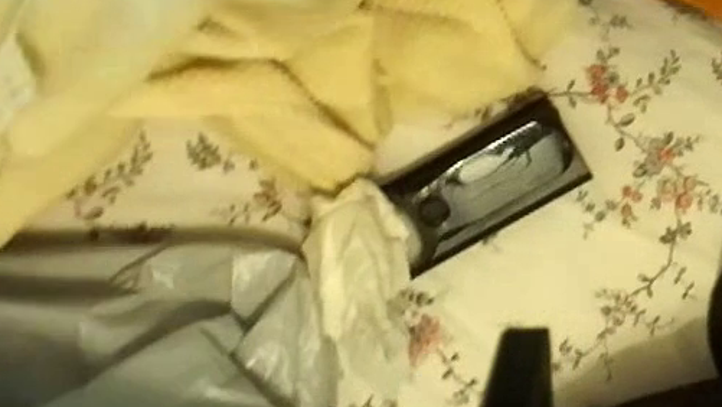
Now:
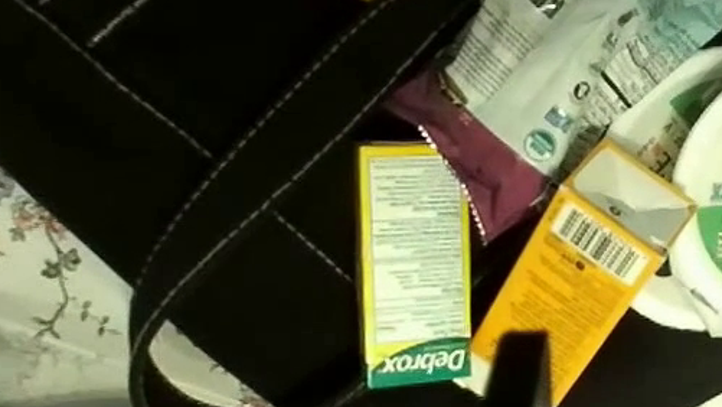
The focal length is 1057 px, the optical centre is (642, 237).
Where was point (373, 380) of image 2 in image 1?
out of view
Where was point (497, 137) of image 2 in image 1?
out of view
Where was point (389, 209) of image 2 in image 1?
out of view
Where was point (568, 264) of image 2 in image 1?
out of view
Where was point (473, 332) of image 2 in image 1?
out of view
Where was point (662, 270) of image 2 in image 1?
out of view
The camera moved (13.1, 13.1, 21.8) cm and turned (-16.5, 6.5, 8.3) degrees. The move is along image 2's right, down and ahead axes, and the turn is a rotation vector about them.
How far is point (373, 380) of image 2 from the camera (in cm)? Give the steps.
In image 1: out of view, so can't triangulate
Estimated depth: about 45.1 cm
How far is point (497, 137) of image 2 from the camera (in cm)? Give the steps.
In image 1: out of view, so can't triangulate
Estimated depth: about 42.2 cm
